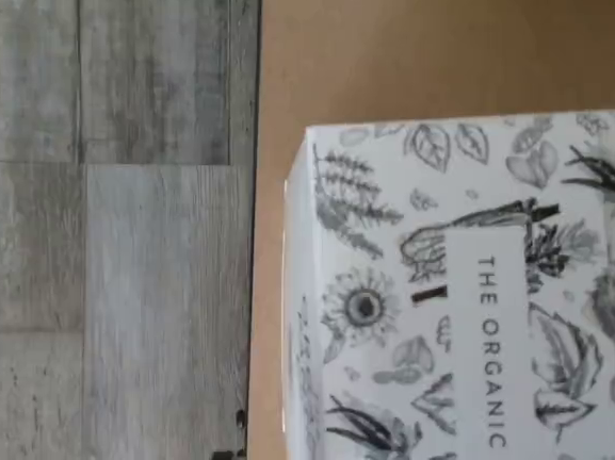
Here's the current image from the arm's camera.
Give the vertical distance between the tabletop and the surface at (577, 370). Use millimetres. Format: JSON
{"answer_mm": 188}

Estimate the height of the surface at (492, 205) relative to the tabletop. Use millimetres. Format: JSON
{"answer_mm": 185}

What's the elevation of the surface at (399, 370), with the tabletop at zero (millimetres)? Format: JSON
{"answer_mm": 186}

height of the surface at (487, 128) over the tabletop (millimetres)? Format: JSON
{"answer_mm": 184}

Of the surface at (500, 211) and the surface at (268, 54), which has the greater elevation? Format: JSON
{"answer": "surface at (500, 211)"}

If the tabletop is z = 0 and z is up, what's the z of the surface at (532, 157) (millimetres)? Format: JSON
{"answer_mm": 185}

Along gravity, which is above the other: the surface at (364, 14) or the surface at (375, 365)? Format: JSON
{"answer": "surface at (375, 365)"}

